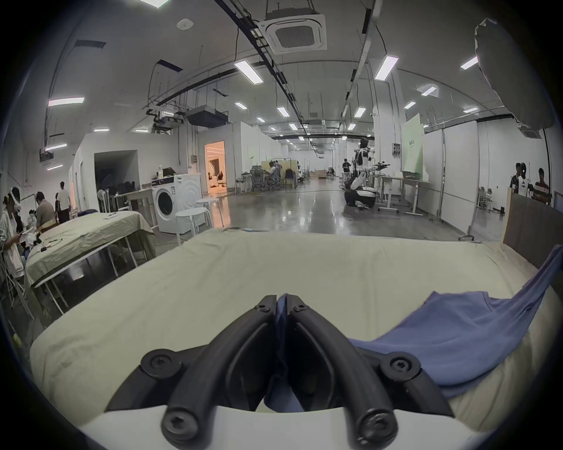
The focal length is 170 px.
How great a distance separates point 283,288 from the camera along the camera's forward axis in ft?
1.35

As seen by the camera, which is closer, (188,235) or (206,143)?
(188,235)

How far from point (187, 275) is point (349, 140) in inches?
327.26

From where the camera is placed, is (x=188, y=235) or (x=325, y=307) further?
(x=188, y=235)

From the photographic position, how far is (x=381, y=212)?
301.0 centimetres

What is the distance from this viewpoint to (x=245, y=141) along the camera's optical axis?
6695 mm

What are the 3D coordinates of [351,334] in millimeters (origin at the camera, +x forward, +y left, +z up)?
(257, -133, -207)

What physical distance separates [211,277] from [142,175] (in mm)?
7182

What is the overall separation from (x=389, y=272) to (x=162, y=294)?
0.67 metres

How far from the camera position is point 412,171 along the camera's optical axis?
286.3 cm

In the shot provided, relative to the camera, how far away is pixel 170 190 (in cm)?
194.0

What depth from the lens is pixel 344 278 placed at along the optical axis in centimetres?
43.6

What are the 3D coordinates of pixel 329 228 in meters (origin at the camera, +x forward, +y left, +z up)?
(2.338, -0.684, -0.046)

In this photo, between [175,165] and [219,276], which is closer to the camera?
[219,276]

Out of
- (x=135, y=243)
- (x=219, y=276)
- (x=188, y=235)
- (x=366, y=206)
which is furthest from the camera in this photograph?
(x=366, y=206)

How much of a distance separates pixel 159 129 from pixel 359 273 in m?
8.53

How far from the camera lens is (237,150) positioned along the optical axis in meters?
6.59

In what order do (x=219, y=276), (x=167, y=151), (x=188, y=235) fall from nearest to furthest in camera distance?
1. (x=219, y=276)
2. (x=188, y=235)
3. (x=167, y=151)

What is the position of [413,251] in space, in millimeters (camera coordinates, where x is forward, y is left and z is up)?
(544, -545, -105)

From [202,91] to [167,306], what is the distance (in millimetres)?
8755

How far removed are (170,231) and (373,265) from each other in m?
2.60

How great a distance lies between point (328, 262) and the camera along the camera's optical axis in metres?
0.53

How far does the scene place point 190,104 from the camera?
5.43 metres
